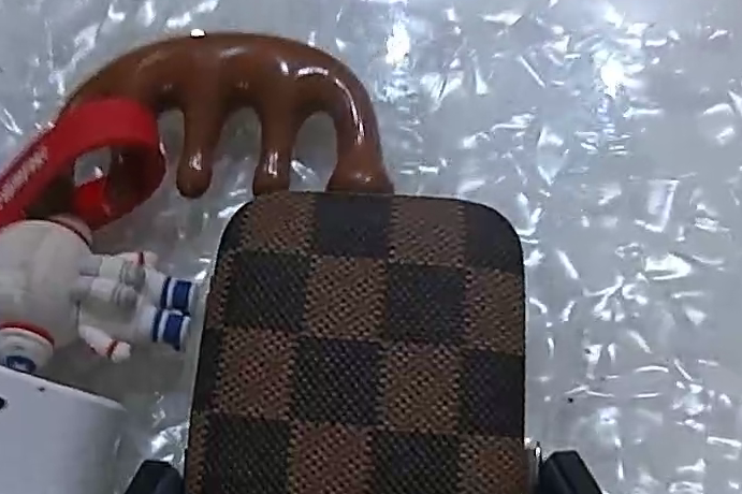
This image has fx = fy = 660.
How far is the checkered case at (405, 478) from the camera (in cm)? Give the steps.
Actual size ≈ 6.2 cm
Opposite edges: (187, 461), (525, 488)
Apparent size = sqrt((525 - 187)^2 + (488 - 461)^2) = 339 px
Distance from the camera = focal length * actual size / apparent size = 660 * 6.2 / 339 = 12.1 cm
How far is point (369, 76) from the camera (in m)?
0.21
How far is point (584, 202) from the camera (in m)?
0.20
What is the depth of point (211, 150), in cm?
19.3
